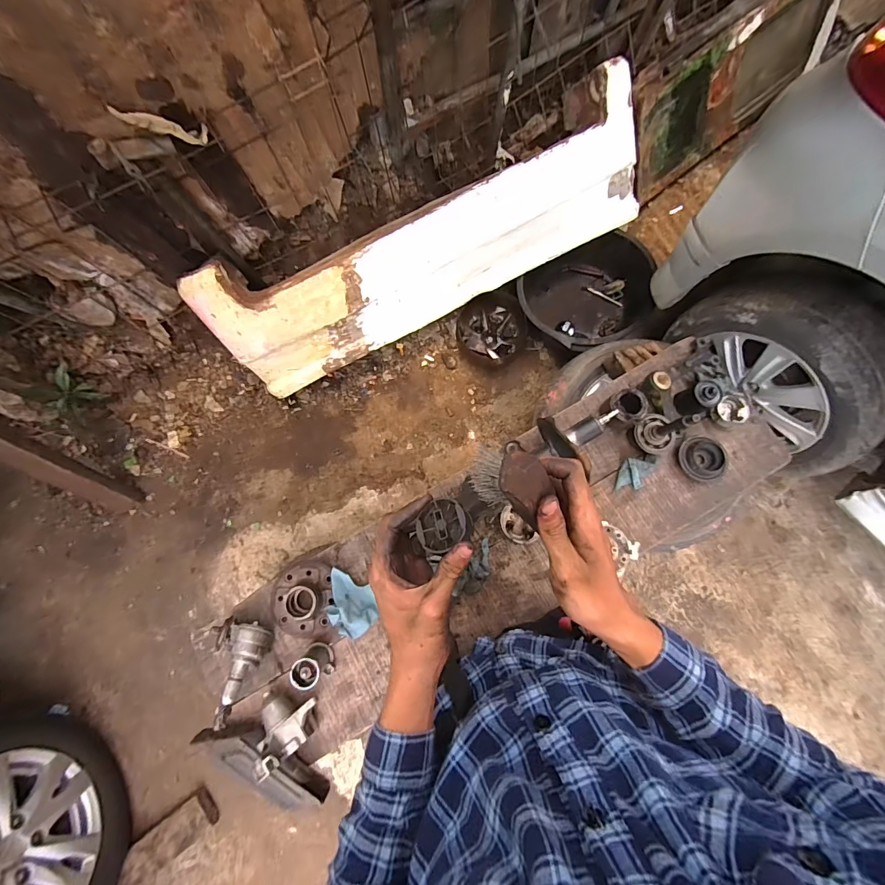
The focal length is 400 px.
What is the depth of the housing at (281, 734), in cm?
73.0
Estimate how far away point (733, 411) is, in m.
0.854
